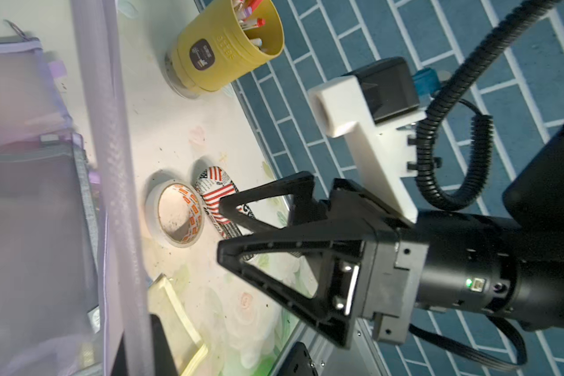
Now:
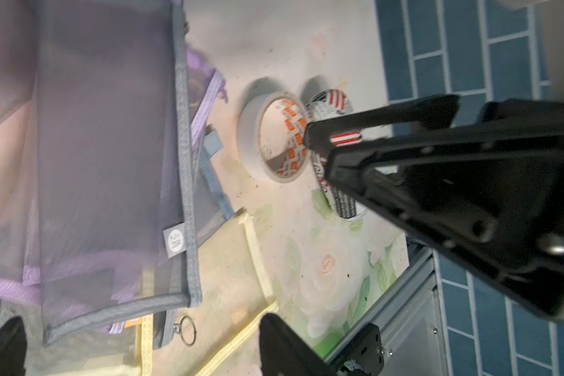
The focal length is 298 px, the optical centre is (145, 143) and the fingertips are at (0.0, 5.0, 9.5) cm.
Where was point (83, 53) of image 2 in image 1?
[11, 199]
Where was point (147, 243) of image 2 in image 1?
[82, 325]
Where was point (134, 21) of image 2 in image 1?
[46, 165]
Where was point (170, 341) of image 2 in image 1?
out of view
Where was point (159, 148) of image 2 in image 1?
[79, 248]
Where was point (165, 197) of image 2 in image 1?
[88, 286]
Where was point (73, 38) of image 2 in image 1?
[3, 189]
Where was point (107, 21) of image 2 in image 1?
[26, 173]
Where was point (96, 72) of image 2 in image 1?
[23, 208]
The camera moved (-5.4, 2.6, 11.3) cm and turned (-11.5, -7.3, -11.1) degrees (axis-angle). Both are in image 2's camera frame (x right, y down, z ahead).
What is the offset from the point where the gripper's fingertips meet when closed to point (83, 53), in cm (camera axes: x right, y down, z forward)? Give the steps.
Same point in image 1: (11, 199)
Lens distortion: small, but non-square pixels can throw off triangulation
Depth ~ 20.6 cm
Right of the camera ~ -4.3 cm
Down from the camera ~ -5.8 cm
Offset = (right, down, depth) - fingertips = (-4.3, -5.8, 20.6) - (0.0, 5.0, 9.5) = (-4.3, -10.8, 11.1) cm
Would closing now pinch that exact spot? no
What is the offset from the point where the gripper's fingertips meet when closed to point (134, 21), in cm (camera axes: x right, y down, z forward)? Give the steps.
Same point in image 1: (46, 165)
Lens distortion: small, but non-square pixels can throw off triangulation
Depth ~ 22.4 cm
Right of the camera ~ -0.8 cm
Down from the camera ~ -8.6 cm
Offset = (right, down, depth) - fingertips = (-0.8, -8.6, 22.4) - (0.0, 5.0, 9.5) = (-0.8, -13.6, 12.9) cm
Would closing now pinch that exact spot? no
